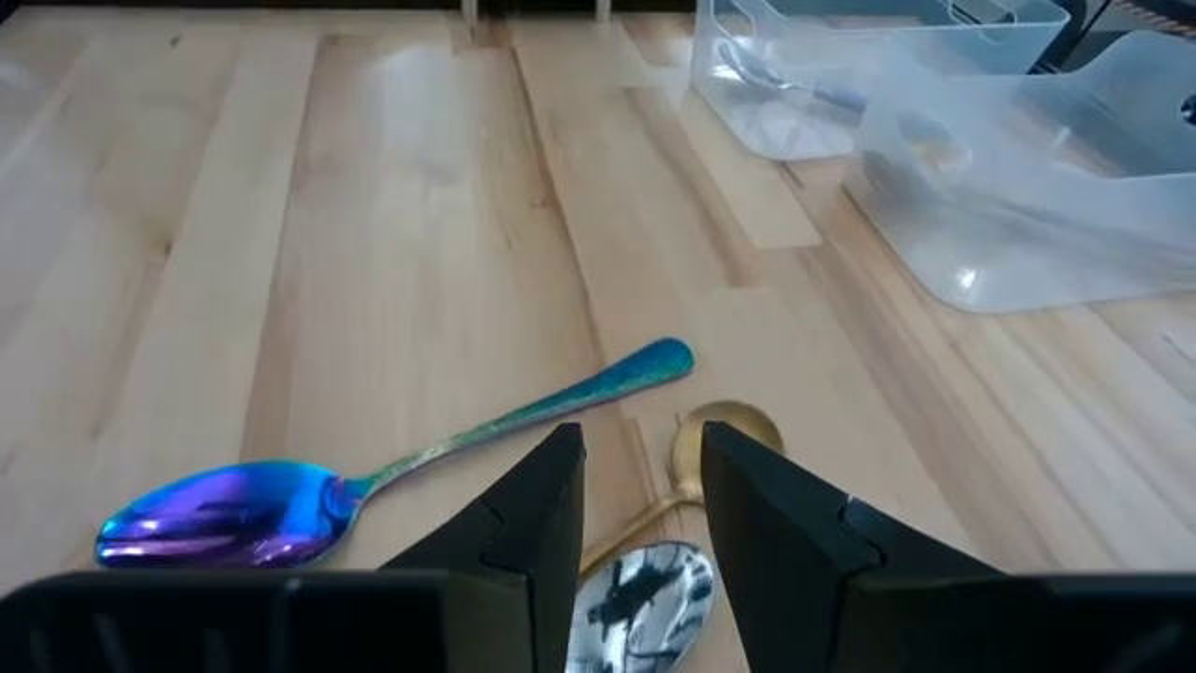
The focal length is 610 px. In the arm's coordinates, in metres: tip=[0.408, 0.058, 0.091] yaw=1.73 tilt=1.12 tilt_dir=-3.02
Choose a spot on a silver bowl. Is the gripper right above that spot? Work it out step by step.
Silver bowl: at (643, 597)
Going straight down, the gripper lands at: (605, 625)
Gap right in the picture ≈ 0.011 m
Gap up in the picture ≈ 0.008 m
Picture right, in the arm's axes = (cos(yaw), sin(yaw)) = (cos(1.73), sin(1.73)) = (-0.159, 0.987)
Picture up, in the arm's axes = (-sin(yaw), cos(yaw)) = (-0.987, -0.159)
Move = gap right × picture right + gap up × picture up = 0.011 × (-0.159, 0.987) + 0.008 × (-0.987, -0.159) = (-0.010, 0.010) m
Target = tip + move = (0.408, 0.058) + (-0.010, 0.010) = (0.398, 0.068) m
Length of the move = √((-0.010)² + 0.010²) = 0.014 m
Lined up (within 0.02 m)? 0.014 < 0.02, so yes
